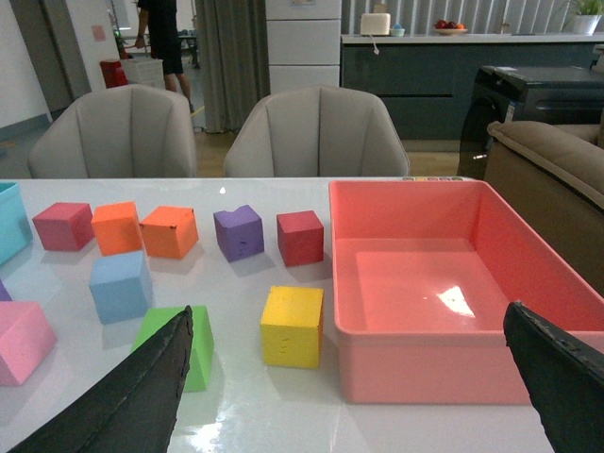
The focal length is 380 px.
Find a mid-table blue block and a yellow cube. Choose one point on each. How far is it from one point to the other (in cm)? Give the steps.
Mid-table blue block: pixel (120, 278), depth ≈ 44.3 cm
Yellow cube: pixel (293, 316), depth ≈ 38.4 cm
Difference across the image ≈ 20.8 cm
Depth difference = 44.3 − 38.4 = 5.9 cm
Total distance = √(difference across the image² + depth difference²) = √(20.8² + 5.9²) = 21.6 cm
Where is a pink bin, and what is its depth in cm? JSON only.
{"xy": [435, 257], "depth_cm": 58.1}
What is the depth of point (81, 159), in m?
1.098
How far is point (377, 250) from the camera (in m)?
0.600
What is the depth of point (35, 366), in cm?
40.6
